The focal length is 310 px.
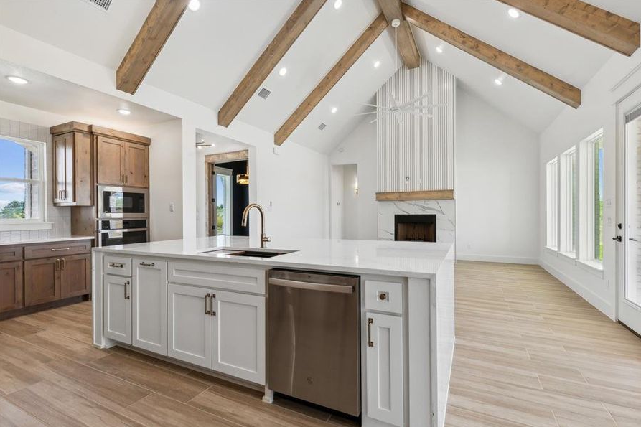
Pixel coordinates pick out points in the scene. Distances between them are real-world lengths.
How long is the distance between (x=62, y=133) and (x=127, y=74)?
1.59m

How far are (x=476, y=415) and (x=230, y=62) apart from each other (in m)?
4.61

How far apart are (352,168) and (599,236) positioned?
6048 mm

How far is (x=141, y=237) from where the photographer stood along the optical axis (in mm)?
4755

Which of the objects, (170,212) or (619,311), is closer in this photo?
(619,311)

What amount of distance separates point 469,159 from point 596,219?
344cm

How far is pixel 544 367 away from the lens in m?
2.32

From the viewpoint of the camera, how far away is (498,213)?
278 inches

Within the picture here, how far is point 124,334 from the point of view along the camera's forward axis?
2.54 meters

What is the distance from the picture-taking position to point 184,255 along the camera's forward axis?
2.19 meters

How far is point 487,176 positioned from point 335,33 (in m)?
4.68

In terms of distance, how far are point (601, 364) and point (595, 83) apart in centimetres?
318

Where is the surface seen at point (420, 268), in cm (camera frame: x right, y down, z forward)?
(50, 27, 156)

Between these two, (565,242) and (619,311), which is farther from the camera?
(565,242)

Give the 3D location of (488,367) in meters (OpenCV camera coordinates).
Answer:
(1.26, 1.16, 2.32)

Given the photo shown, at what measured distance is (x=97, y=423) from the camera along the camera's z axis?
1.74 metres

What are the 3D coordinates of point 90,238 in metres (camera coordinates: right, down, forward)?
(-3.16, 0.35, 4.27)

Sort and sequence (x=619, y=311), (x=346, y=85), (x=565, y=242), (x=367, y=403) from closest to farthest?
(x=367, y=403)
(x=619, y=311)
(x=565, y=242)
(x=346, y=85)

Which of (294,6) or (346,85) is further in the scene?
(346,85)

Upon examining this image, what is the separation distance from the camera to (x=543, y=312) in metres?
3.60

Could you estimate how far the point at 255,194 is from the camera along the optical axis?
594 centimetres

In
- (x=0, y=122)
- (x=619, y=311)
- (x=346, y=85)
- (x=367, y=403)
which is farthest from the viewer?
(x=346, y=85)

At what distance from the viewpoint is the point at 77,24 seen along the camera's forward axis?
2994 mm
